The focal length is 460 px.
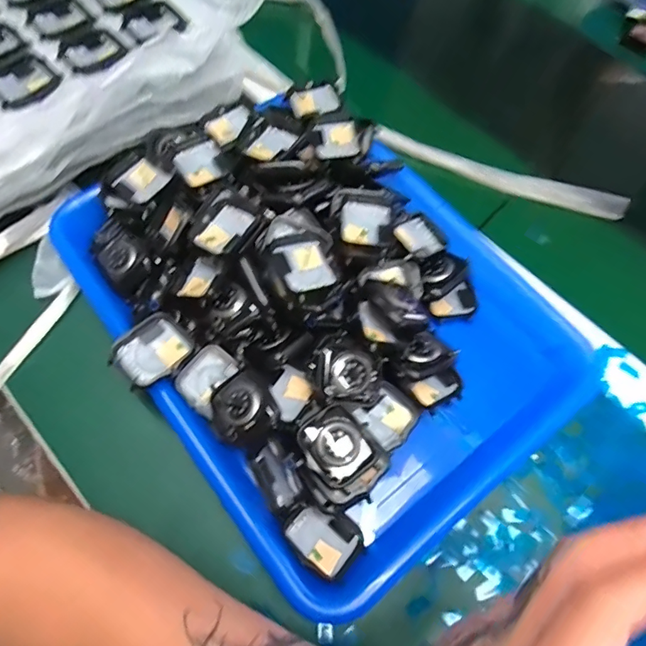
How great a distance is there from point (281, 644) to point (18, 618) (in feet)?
0.39

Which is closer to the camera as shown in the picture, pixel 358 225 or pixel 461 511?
pixel 461 511

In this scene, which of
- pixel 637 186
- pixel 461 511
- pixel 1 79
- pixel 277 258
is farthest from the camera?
pixel 637 186

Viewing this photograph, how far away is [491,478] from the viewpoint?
0.28 meters

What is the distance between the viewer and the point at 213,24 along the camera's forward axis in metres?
0.35

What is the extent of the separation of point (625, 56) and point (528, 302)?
0.40 meters

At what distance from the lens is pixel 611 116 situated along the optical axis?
32.77 inches

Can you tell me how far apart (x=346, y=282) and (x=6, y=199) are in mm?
252

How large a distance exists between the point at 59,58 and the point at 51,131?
3.13 inches

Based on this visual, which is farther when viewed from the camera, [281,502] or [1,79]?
[1,79]

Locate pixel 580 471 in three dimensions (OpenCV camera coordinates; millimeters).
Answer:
(169, 98, 306)

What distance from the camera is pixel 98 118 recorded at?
333mm

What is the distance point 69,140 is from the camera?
32.7cm

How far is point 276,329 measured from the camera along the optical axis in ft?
1.00

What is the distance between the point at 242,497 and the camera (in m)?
0.28

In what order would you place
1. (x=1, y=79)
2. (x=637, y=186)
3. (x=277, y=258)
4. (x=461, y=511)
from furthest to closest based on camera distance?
(x=637, y=186), (x=1, y=79), (x=277, y=258), (x=461, y=511)

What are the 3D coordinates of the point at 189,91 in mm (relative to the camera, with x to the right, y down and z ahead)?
(-107, -186, 375)

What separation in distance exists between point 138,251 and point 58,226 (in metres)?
0.06

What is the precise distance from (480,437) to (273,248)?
0.608 feet

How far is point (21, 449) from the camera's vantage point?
76.5 centimetres

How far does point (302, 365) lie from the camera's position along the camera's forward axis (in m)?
0.29

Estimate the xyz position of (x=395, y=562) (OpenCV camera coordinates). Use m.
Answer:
(0.040, 0.133, 0.256)
